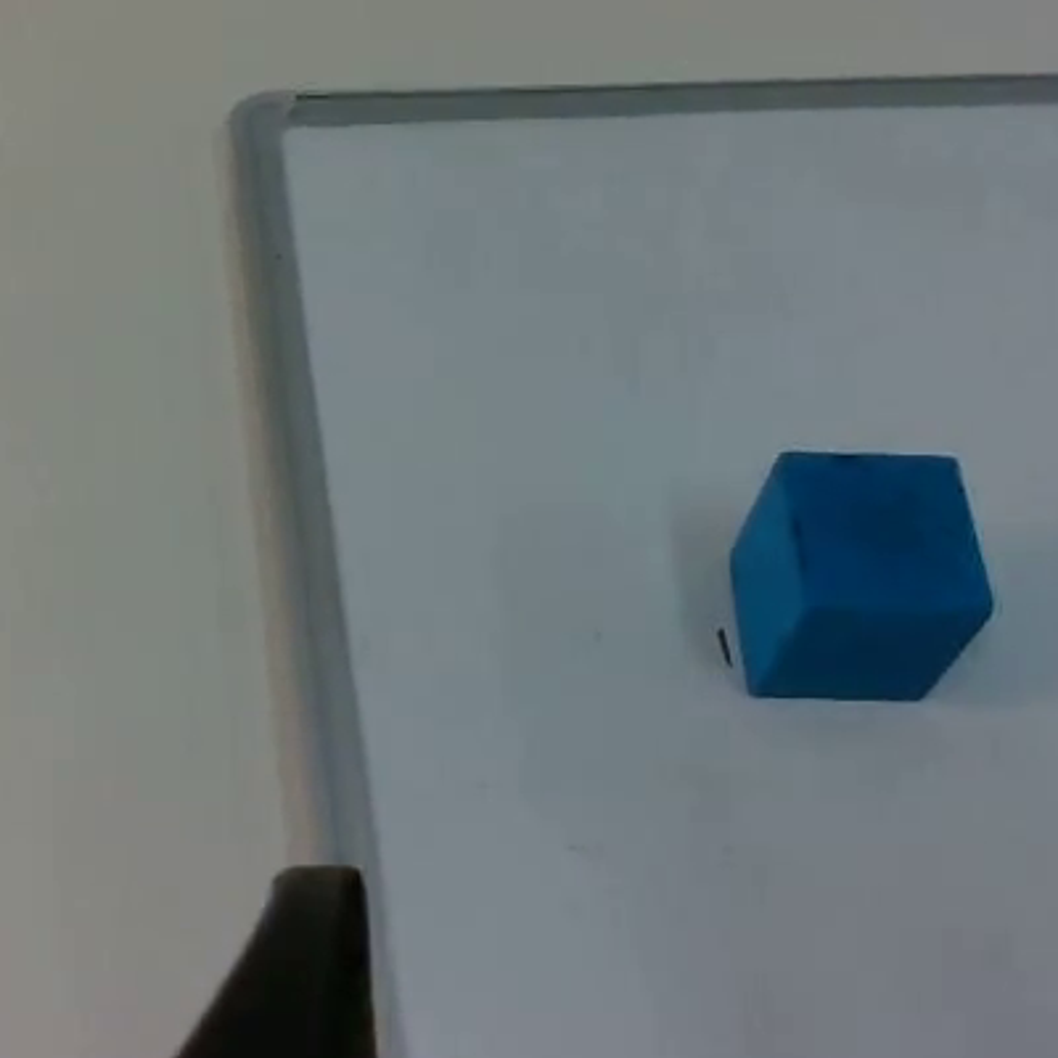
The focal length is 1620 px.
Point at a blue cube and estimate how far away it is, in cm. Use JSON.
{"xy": [858, 564], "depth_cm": 41.4}
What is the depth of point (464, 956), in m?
0.40
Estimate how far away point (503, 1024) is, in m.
0.39
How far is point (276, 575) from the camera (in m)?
0.46
